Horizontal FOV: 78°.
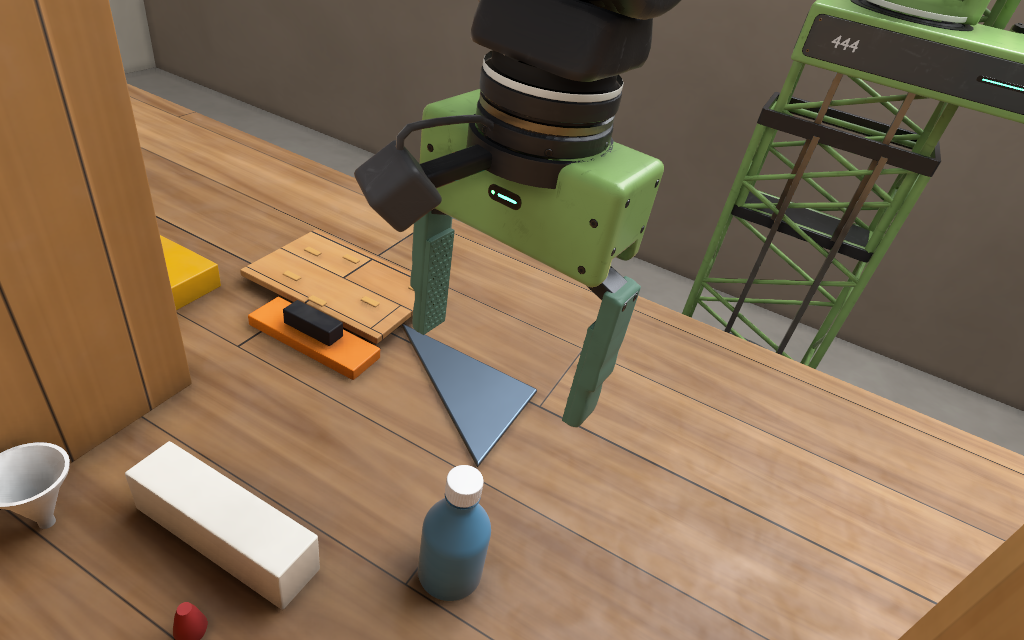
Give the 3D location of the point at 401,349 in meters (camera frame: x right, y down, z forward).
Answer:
(-0.135, 0.036, 0.774)

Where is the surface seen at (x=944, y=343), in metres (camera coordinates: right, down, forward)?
(1.400, 0.076, 2.050)

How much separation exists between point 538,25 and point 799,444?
2.139 ft

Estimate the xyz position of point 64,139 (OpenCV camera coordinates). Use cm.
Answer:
(-32.6, -13.2, 46.1)

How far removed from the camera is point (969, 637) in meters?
0.392

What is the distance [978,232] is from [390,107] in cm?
212.7

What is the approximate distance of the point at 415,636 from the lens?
507 mm

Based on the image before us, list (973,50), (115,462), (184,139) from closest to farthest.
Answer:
(115,462) → (973,50) → (184,139)

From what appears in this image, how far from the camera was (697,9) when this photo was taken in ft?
6.301

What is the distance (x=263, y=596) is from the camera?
511mm

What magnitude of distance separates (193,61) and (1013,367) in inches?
140.98

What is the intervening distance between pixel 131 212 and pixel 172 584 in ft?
1.011

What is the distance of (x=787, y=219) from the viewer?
1.265m

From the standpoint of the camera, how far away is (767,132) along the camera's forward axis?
1208 millimetres

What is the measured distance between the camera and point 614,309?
304mm

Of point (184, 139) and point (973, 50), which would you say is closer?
point (973, 50)

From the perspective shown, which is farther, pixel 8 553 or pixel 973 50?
pixel 973 50

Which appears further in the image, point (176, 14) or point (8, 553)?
point (176, 14)

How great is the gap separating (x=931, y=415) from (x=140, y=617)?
7.058 feet

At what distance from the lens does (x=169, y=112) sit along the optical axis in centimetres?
120.0

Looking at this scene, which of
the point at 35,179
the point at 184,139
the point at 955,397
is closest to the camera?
the point at 35,179

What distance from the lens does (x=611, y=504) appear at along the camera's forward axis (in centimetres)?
63.9

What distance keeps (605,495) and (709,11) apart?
1752mm
